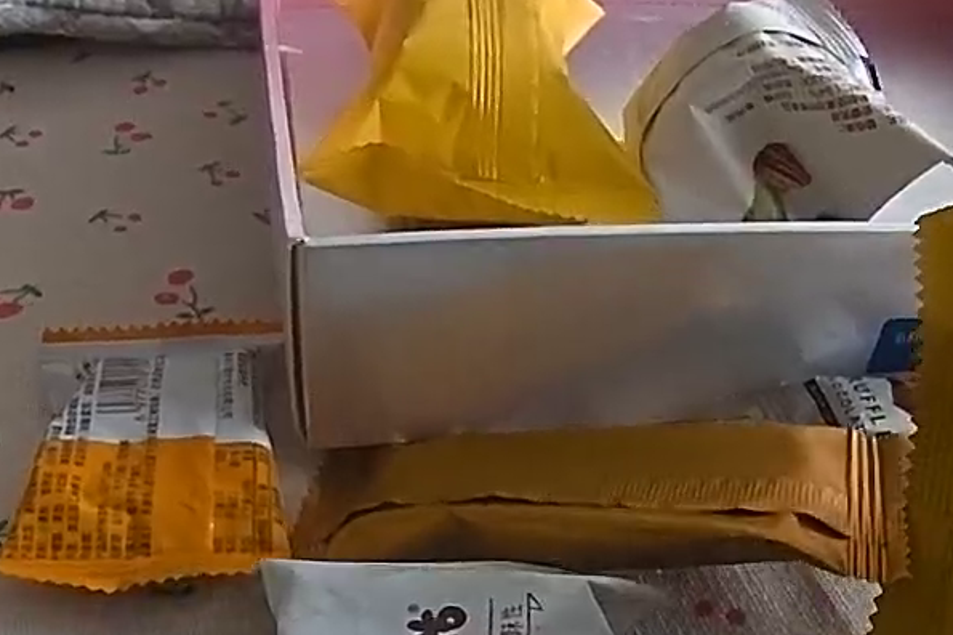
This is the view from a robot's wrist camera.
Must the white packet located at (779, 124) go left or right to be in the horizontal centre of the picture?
Left.

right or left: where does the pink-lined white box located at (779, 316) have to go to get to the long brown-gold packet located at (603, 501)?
Left.

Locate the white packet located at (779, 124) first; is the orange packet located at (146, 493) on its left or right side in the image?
Left.

